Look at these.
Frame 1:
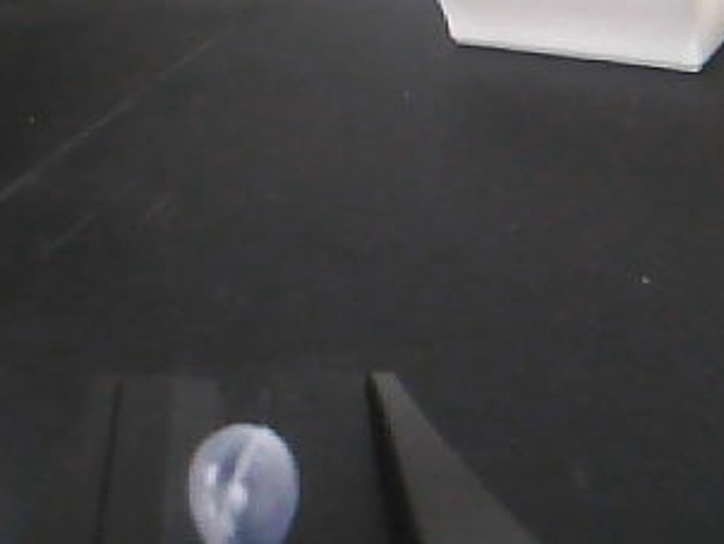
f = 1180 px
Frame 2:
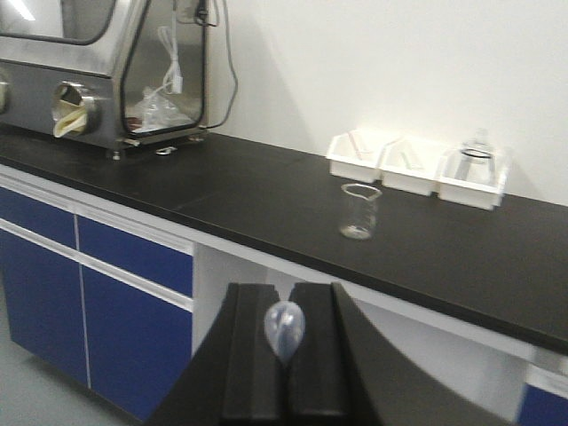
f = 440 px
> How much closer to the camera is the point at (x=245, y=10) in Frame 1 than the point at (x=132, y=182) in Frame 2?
0.378 m
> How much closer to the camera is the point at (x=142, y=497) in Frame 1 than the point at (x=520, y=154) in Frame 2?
1.165 m
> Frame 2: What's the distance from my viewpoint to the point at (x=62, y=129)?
around 1.220 m
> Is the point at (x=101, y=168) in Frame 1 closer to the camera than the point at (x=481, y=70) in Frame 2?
yes
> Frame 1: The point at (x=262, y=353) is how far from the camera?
around 0.449 m
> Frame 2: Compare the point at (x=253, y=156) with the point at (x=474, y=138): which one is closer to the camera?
the point at (x=474, y=138)
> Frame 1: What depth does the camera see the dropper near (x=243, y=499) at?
around 0.093 m
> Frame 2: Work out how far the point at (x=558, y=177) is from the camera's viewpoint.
around 1.228 m
